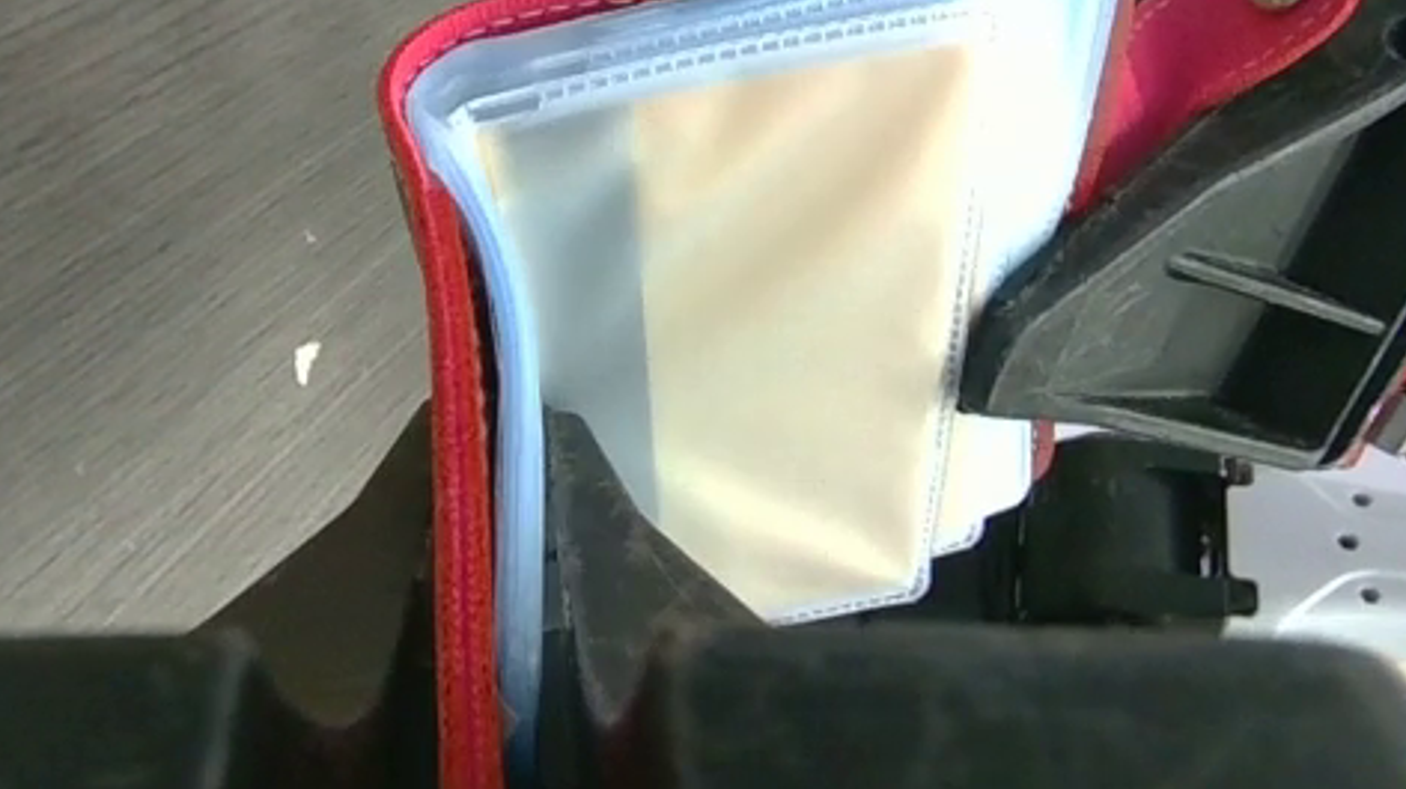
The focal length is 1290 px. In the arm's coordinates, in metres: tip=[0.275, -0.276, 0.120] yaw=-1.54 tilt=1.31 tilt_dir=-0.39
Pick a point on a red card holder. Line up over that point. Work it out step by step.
Red card holder: pixel (1246, 40)
Where the gripper would land: (487, 426)
Error right in the image: about 0.063 m
Error up in the image: about 0.051 m
Image right, in the arm's axes = (cos(yaw), sin(yaw)) = (cos(-1.54), sin(-1.54)) = (0.031, -1.000)
Image up, in the arm's axes = (-sin(yaw), cos(yaw)) = (1.000, 0.031)
Move = error right * image right + error up * image up = 0.063 * (0.031, -1.000) + 0.051 * (1.000, 0.031) = (0.053, -0.061) m
New position = tip + move = (0.275, -0.276) + (0.053, -0.061) = (0.328, -0.337) m
Distance to move = sqrt(0.053^2 + (-0.061)^2) = 0.081 m
Already lined up (within 0.02 m)? 0.081 >= 0.02, so no
